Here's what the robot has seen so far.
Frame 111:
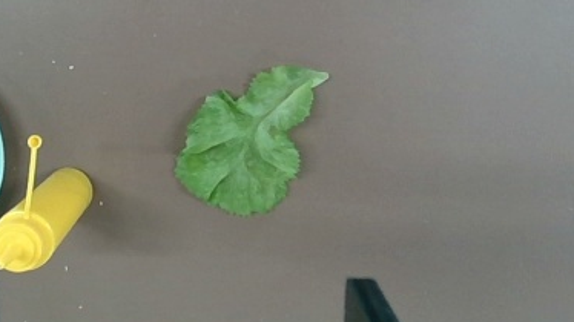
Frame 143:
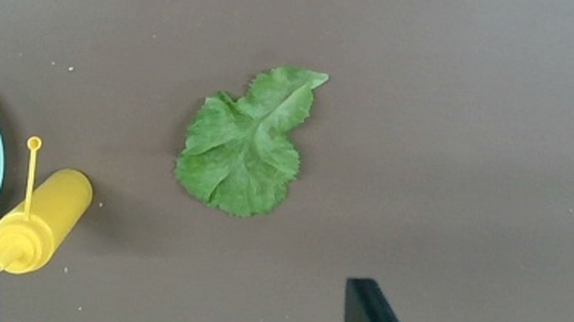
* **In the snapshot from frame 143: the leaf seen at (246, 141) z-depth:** 57.1 centimeters
